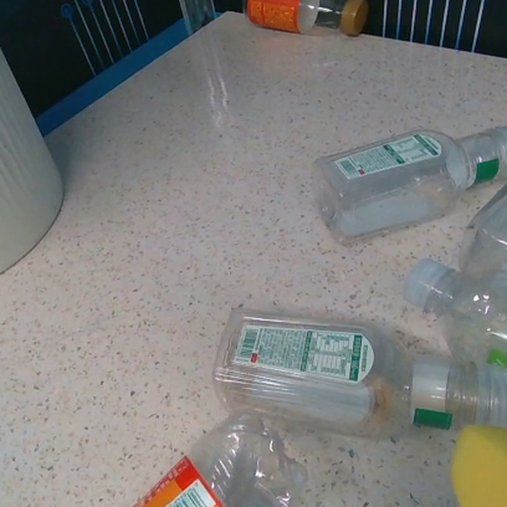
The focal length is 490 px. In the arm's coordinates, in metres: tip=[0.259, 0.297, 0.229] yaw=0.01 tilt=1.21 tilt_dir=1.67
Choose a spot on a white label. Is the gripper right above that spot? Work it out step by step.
White label: at (414, 148)
Spot straight below the gripper: below the picture
Gap right in the picture: about 0.128 m
Gap up in the picture: about 0.277 m
Picture right, in the arm's axes = (cos(yaw), sin(yaw)) = (cos(0.01), sin(0.01)) = (1.000, 0.010)
Picture up, in the arm's axes = (-sin(yaw), cos(yaw)) = (-0.010, 1.000)
Move = gap right * picture right + gap up * picture up = 0.128 * (1.000, 0.010) + 0.277 * (-0.010, 1.000) = (0.125, 0.278) m
Target = tip + move = (0.259, 0.297) + (0.125, 0.278) = (0.384, 0.575) m
Length of the move = sqrt(0.125^2 + 0.278^2) = 0.305 m
Lined up (within 0.02 m)? 0.305 >= 0.02, so no
